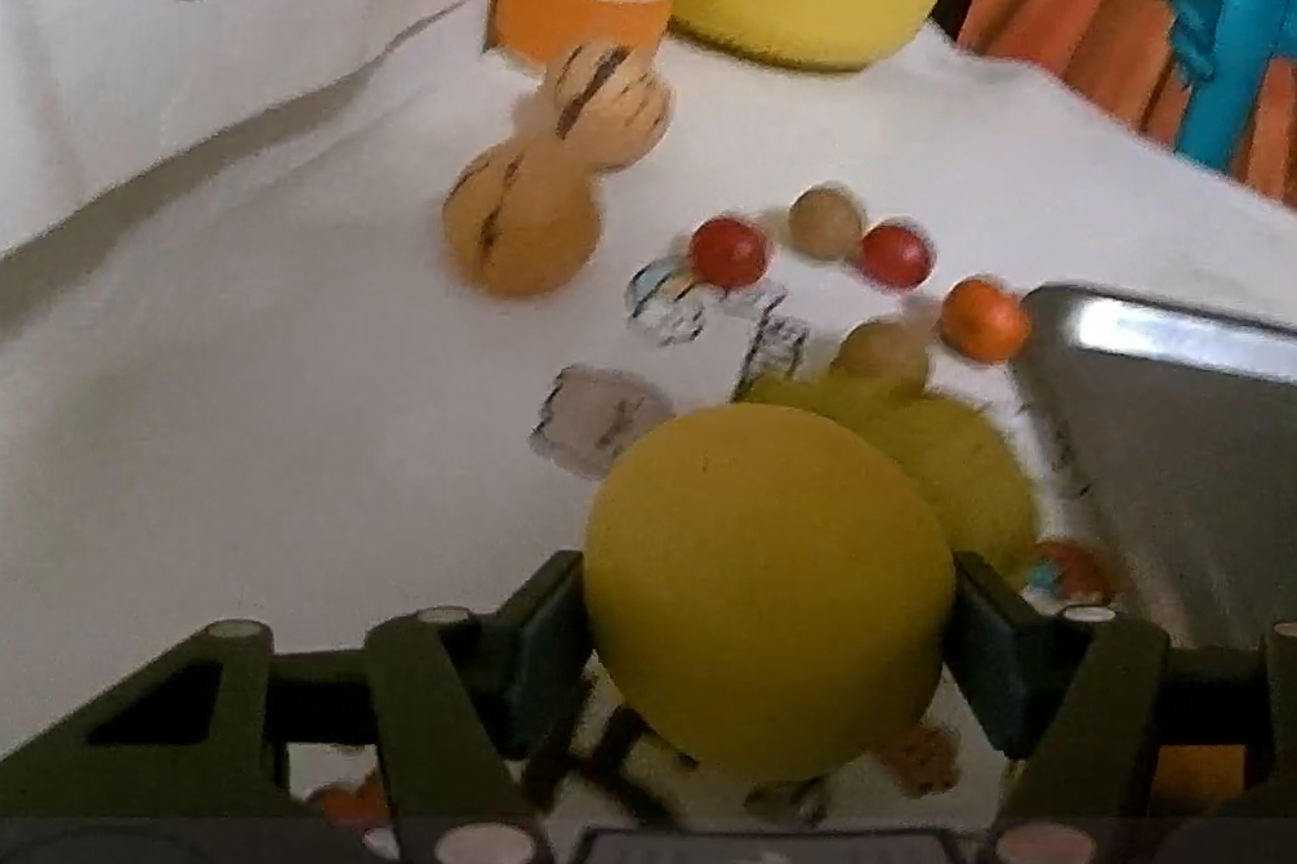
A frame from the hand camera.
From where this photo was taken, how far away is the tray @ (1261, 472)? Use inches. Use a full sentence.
The z-distance from the camera to the tray @ (1261, 472) is 12.0 inches.
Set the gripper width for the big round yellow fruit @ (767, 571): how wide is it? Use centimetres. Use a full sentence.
Width-wise, the big round yellow fruit @ (767, 571) comes in at 5.1 centimetres.
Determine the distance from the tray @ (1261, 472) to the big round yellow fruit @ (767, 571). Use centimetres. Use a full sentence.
Between the tray @ (1261, 472) and the big round yellow fruit @ (767, 571), the distance is 25.3 centimetres.
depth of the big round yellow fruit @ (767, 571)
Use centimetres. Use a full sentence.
Relative to the camera, the big round yellow fruit @ (767, 571) sits at a depth of 12.3 centimetres.
